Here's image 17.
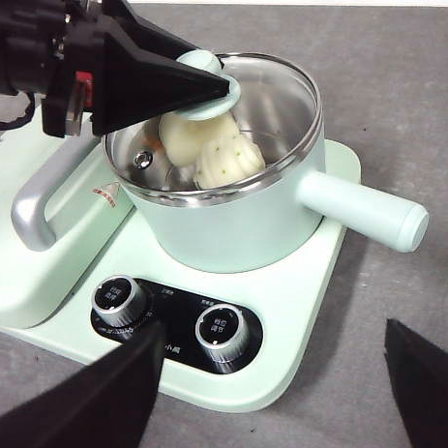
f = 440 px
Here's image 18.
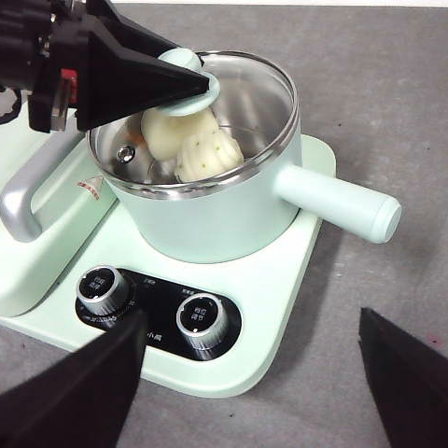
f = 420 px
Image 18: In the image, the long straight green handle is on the right.
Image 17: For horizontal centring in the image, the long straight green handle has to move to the left.
